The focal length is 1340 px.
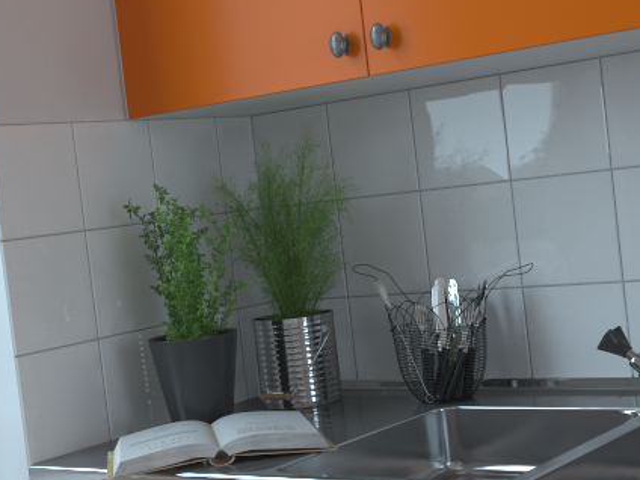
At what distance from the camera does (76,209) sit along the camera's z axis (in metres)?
2.26

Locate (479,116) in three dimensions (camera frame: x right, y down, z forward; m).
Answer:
(0.28, -0.22, 2.36)

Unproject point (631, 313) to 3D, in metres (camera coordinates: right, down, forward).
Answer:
(0.51, 0.12, 2.22)

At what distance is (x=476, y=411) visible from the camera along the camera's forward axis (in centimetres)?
222

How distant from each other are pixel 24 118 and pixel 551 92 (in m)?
0.88

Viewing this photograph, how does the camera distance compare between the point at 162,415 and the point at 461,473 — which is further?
the point at 162,415

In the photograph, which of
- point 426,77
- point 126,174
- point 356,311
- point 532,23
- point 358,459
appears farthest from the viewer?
point 356,311

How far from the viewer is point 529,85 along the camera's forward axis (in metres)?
2.29

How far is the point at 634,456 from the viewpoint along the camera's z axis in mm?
1932

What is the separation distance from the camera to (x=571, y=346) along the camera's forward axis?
229 cm

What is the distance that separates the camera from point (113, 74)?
7.75ft

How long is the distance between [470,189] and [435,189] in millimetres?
75

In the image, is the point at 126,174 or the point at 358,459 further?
the point at 126,174

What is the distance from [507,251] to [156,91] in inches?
26.5

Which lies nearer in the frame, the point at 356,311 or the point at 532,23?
the point at 532,23

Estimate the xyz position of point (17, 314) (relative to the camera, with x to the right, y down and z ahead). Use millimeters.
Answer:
(-488, 121, 2141)

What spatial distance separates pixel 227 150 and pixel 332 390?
0.52 metres

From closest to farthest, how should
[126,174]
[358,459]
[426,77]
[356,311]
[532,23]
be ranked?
[532,23] < [358,459] < [426,77] < [126,174] < [356,311]

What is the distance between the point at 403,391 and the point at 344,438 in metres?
0.42

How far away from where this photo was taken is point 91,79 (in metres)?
2.32

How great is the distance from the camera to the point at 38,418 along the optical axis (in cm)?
216

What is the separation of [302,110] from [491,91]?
0.41 meters

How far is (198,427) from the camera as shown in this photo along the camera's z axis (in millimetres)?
2100
